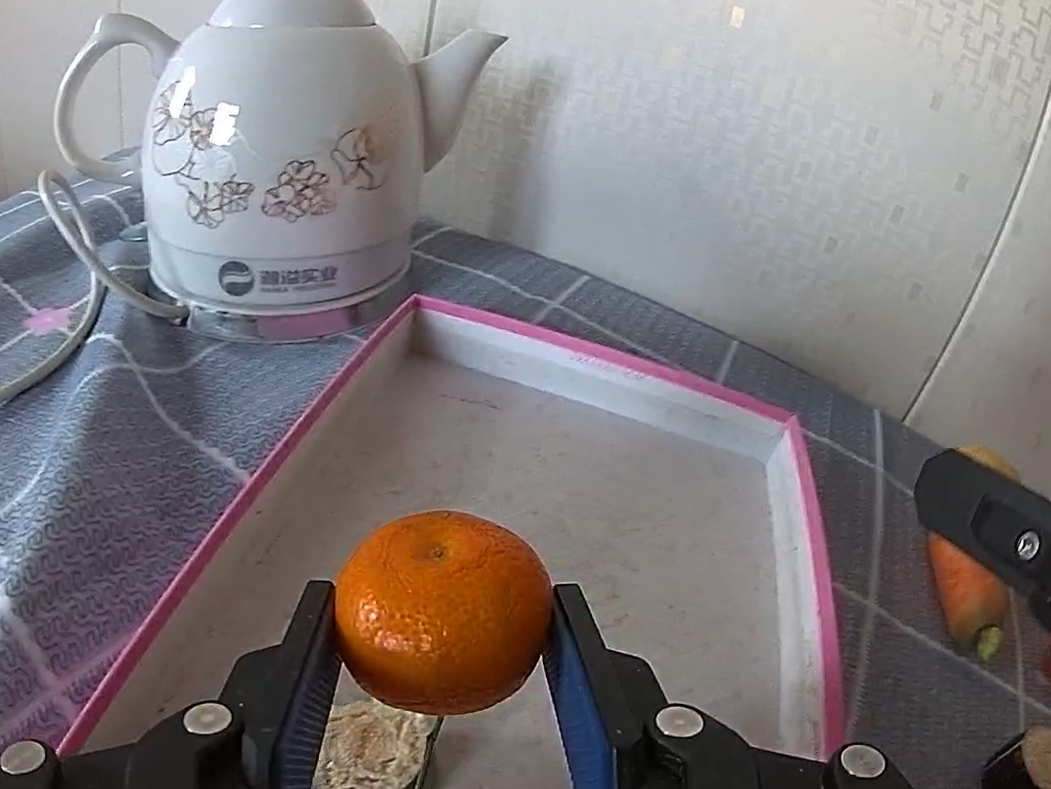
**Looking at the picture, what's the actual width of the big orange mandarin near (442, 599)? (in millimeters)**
Approximately 37 millimeters

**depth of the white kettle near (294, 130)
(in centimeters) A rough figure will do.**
Approximately 24 centimeters

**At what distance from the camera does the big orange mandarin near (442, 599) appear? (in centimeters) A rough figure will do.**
Approximately 10 centimeters

